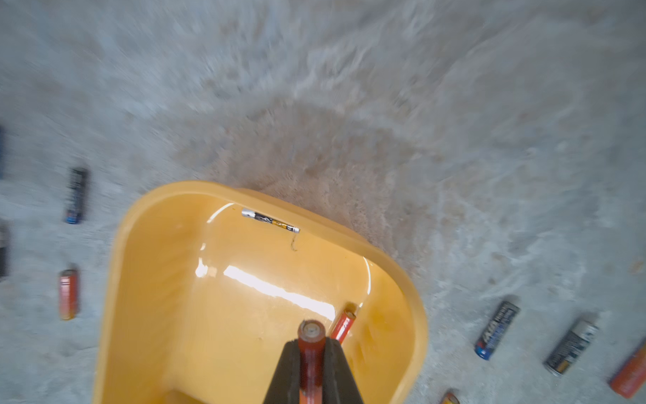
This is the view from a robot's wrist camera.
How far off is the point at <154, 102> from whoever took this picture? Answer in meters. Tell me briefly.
That's 0.171 meters.
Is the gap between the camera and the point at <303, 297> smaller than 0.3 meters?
yes
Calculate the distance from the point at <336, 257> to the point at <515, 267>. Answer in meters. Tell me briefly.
Looks like 0.125 meters.
